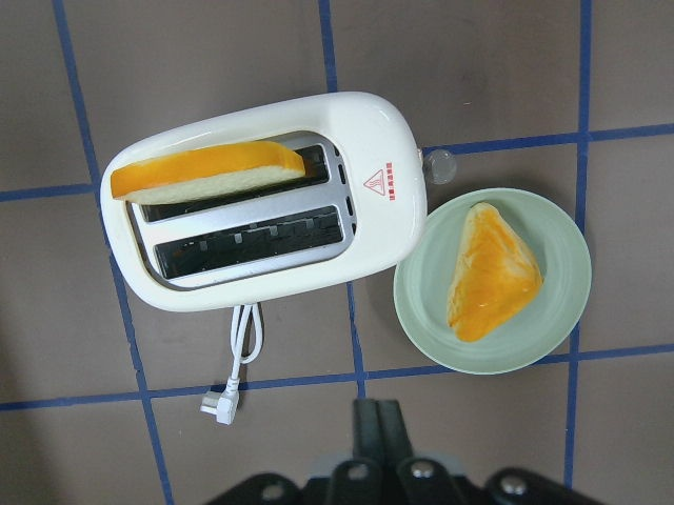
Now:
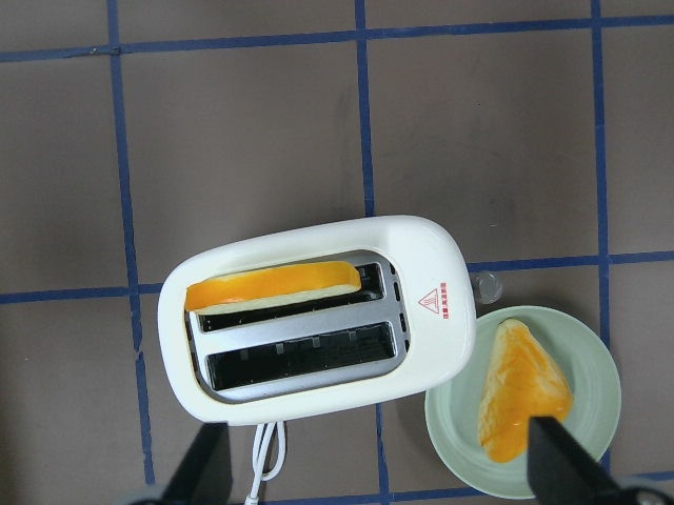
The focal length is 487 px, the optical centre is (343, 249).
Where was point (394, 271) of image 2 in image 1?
[338, 153]
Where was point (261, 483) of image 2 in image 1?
[241, 365]
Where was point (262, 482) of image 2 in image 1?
[242, 364]
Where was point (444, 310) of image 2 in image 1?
[391, 192]
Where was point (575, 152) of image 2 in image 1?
[557, 16]
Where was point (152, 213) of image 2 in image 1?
[104, 104]
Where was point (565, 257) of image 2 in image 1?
[541, 135]
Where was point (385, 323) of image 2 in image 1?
[333, 207]
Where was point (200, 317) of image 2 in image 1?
[144, 207]
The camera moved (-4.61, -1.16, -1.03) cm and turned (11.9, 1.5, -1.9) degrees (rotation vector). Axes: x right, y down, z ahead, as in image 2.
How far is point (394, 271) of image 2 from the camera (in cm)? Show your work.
Same point in image 1: (338, 153)
Lens distortion: small
With the camera's turn undone = (338, 153) rotated by (-11.9, -1.5, 1.9) degrees = (327, 255)
Parallax in x = 327 - 394 = -67 px
Pixels from centre = 327 - 343 = -16 px
Depth = (focal length · move right - pixels from centre · move ahead) / parallax = (487 · (-4.61) - (-16) · (-1.03)) / (-67) = (-2245.07 - 16.48) / (-67) = -2261.55 / (-67) = 33.8 cm
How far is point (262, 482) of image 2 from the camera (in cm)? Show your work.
Same point in image 1: (242, 364)
Lens distortion: small
With the camera's turn undone = (242, 364) rotated by (-11.9, -1.5, 1.9) degrees = (215, 475)
Parallax in x = 215 - 262 = -47 px
Pixels from centre = 215 - 343 = -128 px
Depth = (focal length · move right - pixels from centre · move ahead) / parallax = (487 · (-4.61) - (-128) · (-1.03)) / (-47) = (-2245.07 - 131.84) / (-47) = -2376.91 / (-47) = 50.6 cm
